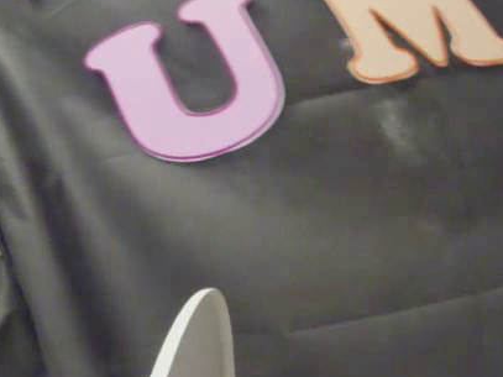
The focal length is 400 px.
[INFO] more distant: the spot at (x=9, y=288) or the spot at (x=146, y=13): spot at (x=146, y=13)
[INFO] the spot at (x=332, y=235) depth (from camera) (cm): 54.9
[INFO] estimated depth of the spot at (x=183, y=163) (cm): 57.3
[INFO] the spot at (x=117, y=117)/the spot at (x=88, y=288) farther from lens: spot at (x=117, y=117)
[INFO] lens-to-spot at (x=124, y=279) distance (cm): 52.0
